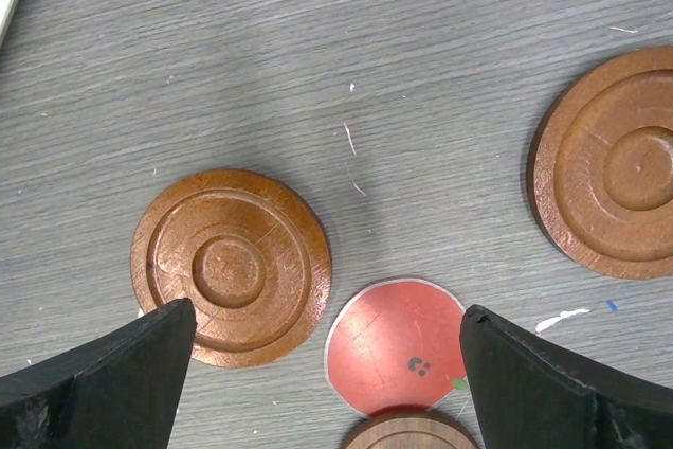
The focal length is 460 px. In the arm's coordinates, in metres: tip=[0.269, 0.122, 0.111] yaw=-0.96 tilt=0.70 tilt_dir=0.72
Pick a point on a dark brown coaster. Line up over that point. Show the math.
Dark brown coaster: at (649, 177)
Spot straight below the gripper: (344, 259)
Gap right in the image ≈ 0.150 m
Gap up in the image ≈ 0.045 m
Image right, in the arm's axes = (cos(yaw), sin(yaw)) = (cos(-0.96), sin(-0.96)) = (0.574, -0.819)
Image up, in the arm's axes = (-sin(yaw), cos(yaw)) = (0.819, 0.574)
Move = gap right * image right + gap up * image up = 0.150 * (0.574, -0.819) + 0.045 * (0.819, 0.574) = (0.123, -0.097) m
New position = tip + move = (0.269, 0.122) + (0.123, -0.097) = (0.392, 0.025) m
Length of the move = sqrt(0.123^2 + (-0.097)^2) = 0.157 m
Lined up before moving (within 0.02 m)? 0.157 >= 0.02, so no
